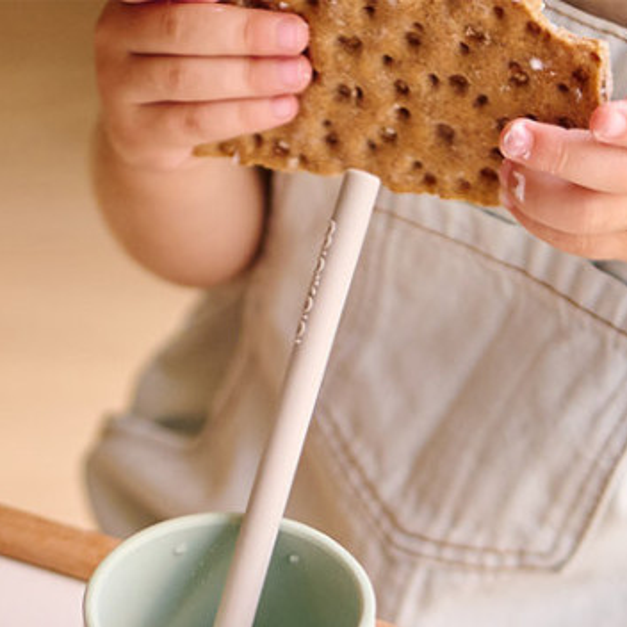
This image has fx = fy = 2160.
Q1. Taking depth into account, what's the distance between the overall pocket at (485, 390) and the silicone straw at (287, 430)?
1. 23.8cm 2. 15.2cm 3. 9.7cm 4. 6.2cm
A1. 1

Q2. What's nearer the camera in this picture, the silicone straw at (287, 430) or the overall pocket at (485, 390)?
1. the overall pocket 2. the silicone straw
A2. 2

